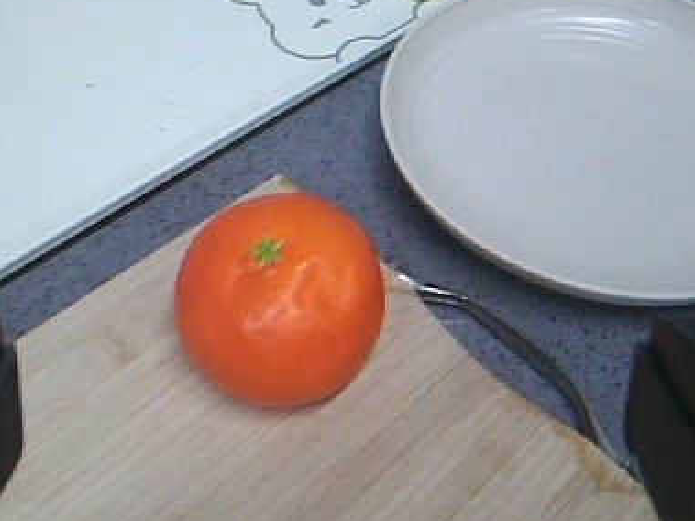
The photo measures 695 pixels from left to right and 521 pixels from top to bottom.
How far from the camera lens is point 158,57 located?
1.447 feet

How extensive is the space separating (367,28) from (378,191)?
112 millimetres

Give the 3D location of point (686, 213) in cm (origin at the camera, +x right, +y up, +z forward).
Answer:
(14.6, 2.1, 39.3)

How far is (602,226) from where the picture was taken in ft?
1.266

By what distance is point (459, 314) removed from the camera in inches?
14.03

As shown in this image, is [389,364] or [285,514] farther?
[389,364]

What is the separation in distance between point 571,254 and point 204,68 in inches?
7.74

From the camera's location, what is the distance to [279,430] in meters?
0.309

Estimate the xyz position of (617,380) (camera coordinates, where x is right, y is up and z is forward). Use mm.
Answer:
(100, -44, 344)

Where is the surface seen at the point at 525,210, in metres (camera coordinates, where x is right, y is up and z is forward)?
(0.076, 0.022, 0.389)

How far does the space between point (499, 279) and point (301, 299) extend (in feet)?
0.386

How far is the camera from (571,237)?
38.0cm

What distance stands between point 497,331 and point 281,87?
6.41 inches

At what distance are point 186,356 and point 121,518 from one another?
0.193 feet

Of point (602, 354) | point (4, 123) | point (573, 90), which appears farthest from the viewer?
point (573, 90)

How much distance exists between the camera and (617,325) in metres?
0.359

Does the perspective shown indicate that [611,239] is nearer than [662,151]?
Yes

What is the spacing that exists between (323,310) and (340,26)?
226 millimetres

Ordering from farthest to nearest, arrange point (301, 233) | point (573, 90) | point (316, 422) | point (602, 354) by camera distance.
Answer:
point (573, 90) → point (602, 354) → point (316, 422) → point (301, 233)

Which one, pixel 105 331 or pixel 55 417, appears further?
pixel 105 331

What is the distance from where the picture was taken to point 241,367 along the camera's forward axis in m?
0.284

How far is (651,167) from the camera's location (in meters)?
0.409

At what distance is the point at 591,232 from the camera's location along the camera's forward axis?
383mm
